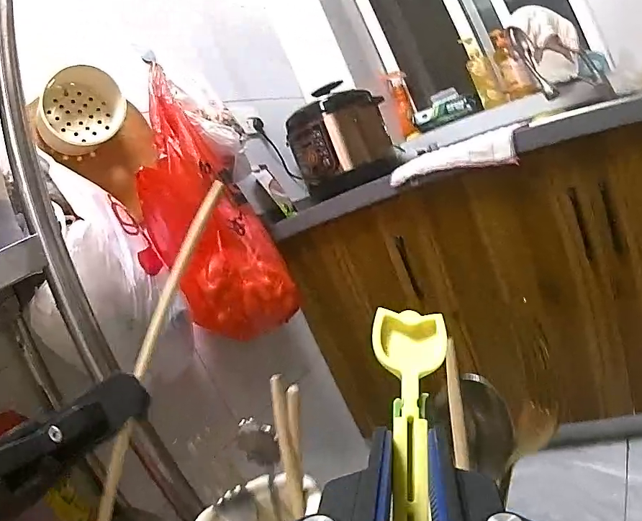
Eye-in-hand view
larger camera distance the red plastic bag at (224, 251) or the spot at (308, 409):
the spot at (308, 409)
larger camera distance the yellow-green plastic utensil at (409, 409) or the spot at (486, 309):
the spot at (486, 309)
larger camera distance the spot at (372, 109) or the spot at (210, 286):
the spot at (372, 109)
